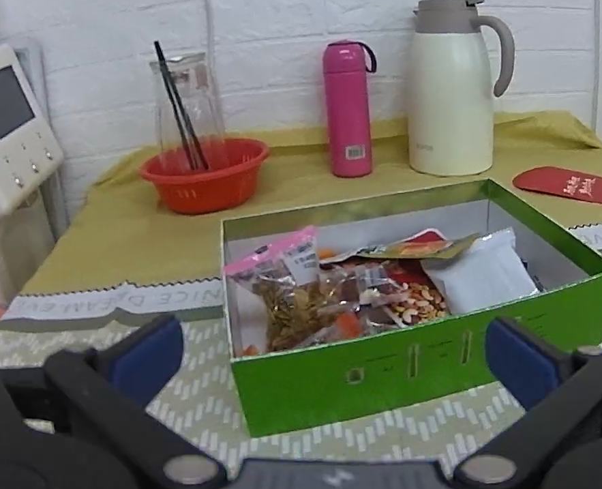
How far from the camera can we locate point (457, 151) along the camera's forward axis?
70.1 centimetres

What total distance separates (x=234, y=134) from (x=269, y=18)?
0.634ft

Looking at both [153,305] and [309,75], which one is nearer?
[153,305]

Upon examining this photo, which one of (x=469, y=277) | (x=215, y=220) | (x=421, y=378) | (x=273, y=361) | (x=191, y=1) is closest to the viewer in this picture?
(x=273, y=361)

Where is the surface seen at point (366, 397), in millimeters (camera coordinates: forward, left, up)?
(318, -41, -100)

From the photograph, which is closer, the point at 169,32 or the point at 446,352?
the point at 446,352

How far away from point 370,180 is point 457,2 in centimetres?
28.9

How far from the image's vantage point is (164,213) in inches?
26.98

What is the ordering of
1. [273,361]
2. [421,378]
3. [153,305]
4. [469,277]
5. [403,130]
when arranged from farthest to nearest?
[403,130], [153,305], [469,277], [421,378], [273,361]

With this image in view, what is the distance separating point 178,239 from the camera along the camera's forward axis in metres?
0.609

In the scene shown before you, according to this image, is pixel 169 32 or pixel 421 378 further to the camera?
pixel 169 32

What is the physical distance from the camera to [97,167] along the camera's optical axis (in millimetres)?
808

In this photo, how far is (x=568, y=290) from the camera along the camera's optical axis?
309 millimetres

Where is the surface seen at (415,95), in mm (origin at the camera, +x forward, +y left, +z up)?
(706, -167, 218)

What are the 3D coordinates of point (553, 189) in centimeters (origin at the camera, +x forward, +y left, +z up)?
(61.9, -33.9, 6.9)

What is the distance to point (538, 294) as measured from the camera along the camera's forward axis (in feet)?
1.005

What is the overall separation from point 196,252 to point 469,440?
0.377 m

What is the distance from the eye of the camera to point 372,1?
2.340 ft

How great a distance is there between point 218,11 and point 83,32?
0.225 m

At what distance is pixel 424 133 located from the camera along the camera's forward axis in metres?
0.716

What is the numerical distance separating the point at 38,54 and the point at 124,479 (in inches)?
33.10

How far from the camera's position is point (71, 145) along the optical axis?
31.02 inches

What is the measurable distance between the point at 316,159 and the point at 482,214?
34.9 cm
